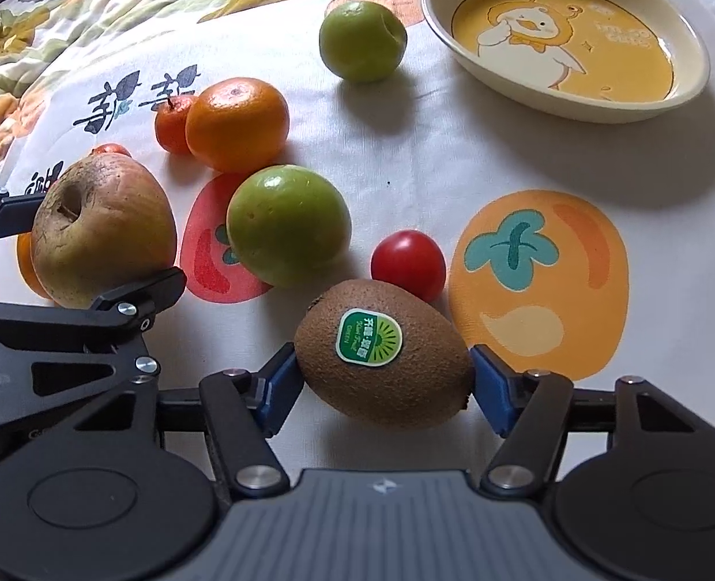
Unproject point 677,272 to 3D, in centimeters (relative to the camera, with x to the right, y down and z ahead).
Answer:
(15.9, -0.5, 17.1)

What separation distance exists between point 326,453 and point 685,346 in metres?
0.17

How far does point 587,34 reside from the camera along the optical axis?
0.764ft

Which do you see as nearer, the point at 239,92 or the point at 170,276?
the point at 170,276

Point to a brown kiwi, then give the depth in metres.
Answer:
[383,355], 0.121 metres

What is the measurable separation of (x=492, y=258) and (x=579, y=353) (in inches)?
2.37

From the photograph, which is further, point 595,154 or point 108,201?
point 595,154

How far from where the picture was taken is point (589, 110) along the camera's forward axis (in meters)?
0.18

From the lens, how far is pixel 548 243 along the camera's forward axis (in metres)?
0.19

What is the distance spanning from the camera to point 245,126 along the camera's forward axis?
0.669ft

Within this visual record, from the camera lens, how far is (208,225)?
22.7 centimetres

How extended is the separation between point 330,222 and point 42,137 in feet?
1.08

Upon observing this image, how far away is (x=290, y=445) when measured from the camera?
0.580ft

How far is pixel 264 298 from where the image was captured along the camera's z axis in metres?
0.20

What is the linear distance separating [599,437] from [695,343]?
7.2 centimetres

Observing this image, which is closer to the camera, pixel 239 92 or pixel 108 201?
pixel 108 201

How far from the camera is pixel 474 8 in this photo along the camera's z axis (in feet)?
0.84

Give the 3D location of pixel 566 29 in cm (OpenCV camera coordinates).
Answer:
(14.8, -18.3, 23.7)
